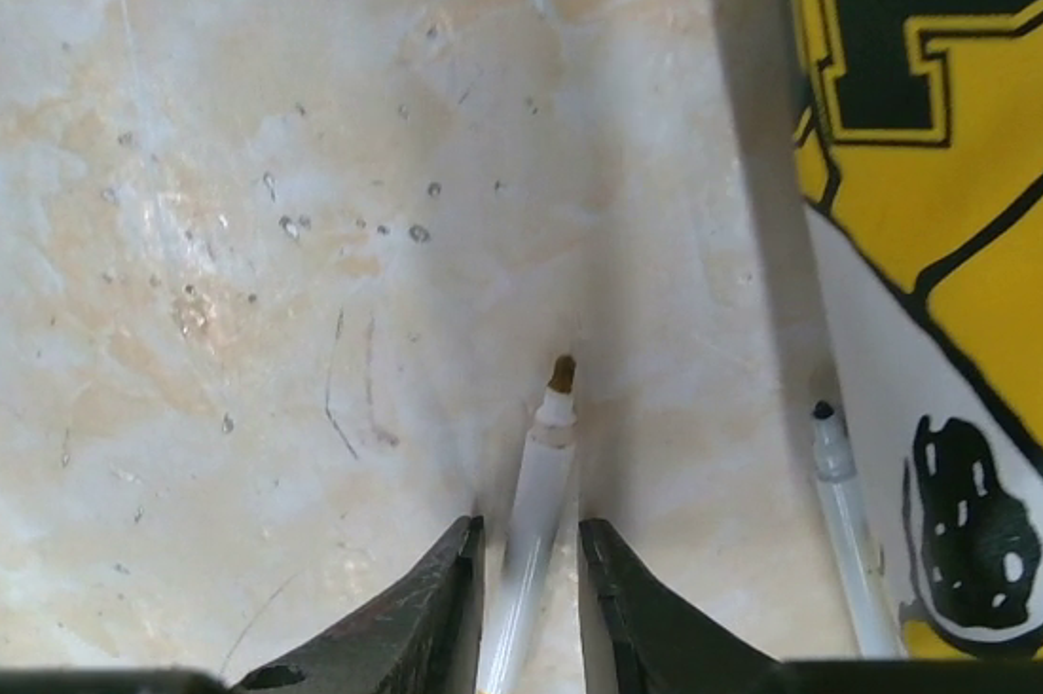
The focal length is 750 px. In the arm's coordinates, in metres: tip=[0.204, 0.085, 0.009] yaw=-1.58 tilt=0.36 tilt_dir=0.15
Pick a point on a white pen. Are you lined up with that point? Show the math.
White pen: pixel (548, 444)
Where the gripper would land: (533, 521)
Gap right in the picture ≈ 0.004 m
Gap up in the picture ≈ 0.019 m
Picture right, in the arm's axes = (cos(yaw), sin(yaw)) = (cos(-1.58), sin(-1.58)) = (-0.009, -1.000)
Picture up, in the arm's axes = (-sin(yaw), cos(yaw)) = (1.000, -0.009)
Move = gap right × picture right + gap up × picture up = 0.004 × (-0.009, -1.000) + 0.019 × (1.000, -0.009) = (0.019, -0.004) m
New position = tip + move = (0.204, 0.085) + (0.019, -0.004) = (0.223, 0.081) m
Distance to move = √(0.019² + (-0.004)²) = 0.019 m
Lined up (within 0.02 m)? 0.019 < 0.02, so yes
